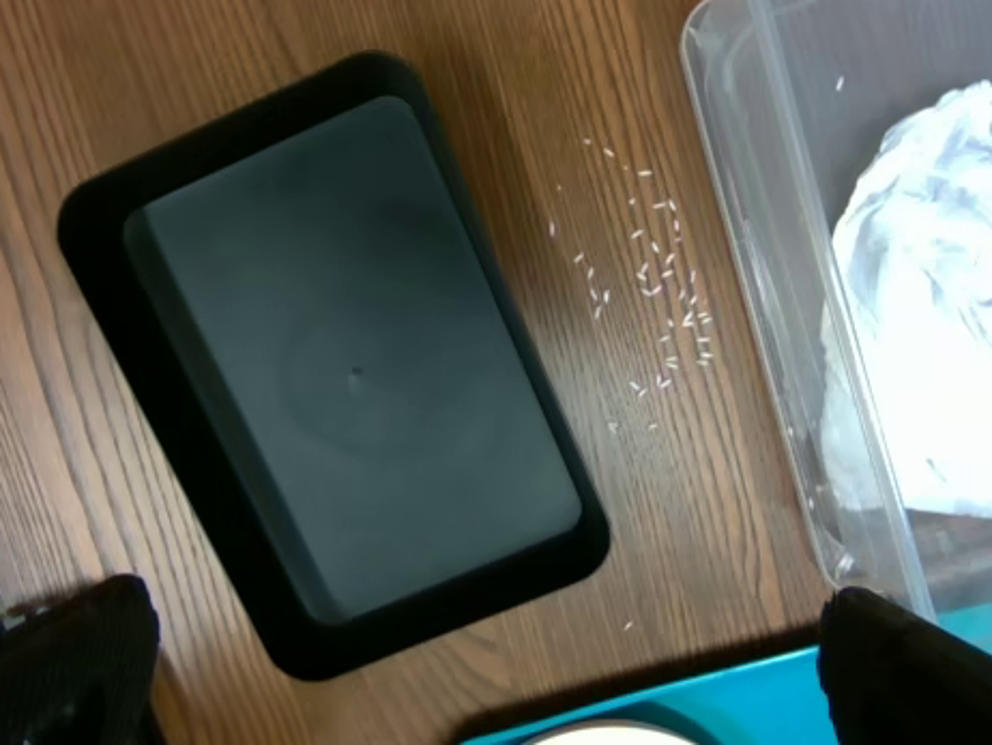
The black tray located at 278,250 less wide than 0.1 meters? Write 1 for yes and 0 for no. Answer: 0
